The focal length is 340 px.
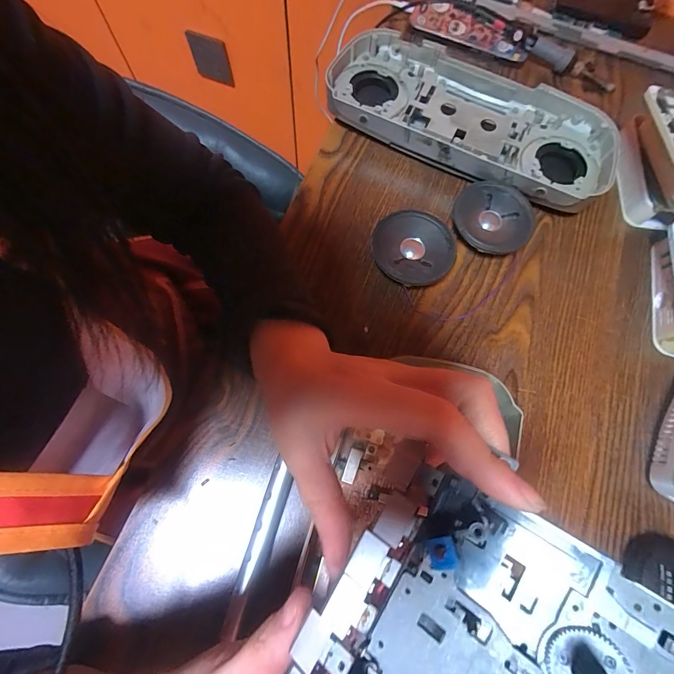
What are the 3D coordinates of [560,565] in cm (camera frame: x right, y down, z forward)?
(6.7, 6.8, 10.2)

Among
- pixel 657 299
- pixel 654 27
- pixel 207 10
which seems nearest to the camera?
pixel 657 299

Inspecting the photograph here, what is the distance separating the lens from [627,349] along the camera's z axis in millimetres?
299

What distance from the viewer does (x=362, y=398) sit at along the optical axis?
132mm

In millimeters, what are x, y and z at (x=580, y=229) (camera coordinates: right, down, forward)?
(236, -104, 333)

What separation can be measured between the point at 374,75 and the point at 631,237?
307 mm

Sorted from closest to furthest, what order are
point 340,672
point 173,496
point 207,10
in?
1. point 340,672
2. point 173,496
3. point 207,10

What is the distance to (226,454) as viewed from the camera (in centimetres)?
26.7

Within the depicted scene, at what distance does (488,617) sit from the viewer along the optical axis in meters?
0.103

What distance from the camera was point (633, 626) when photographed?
0.095m

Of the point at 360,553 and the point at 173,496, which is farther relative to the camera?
the point at 173,496

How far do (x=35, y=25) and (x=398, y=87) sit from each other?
30.3 cm

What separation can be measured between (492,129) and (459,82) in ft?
0.266

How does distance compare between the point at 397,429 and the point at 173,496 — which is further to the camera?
the point at 173,496

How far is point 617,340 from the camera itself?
0.991 ft

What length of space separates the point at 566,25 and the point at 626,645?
554 mm

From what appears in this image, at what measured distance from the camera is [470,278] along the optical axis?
0.316m

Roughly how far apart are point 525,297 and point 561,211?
0.096m

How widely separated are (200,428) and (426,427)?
0.695 ft

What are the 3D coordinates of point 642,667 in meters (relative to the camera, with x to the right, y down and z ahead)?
(0.082, 0.089, 0.092)

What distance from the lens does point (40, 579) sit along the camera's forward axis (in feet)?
1.321

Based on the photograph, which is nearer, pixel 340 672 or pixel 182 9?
pixel 340 672

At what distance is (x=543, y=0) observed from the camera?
40.8 cm
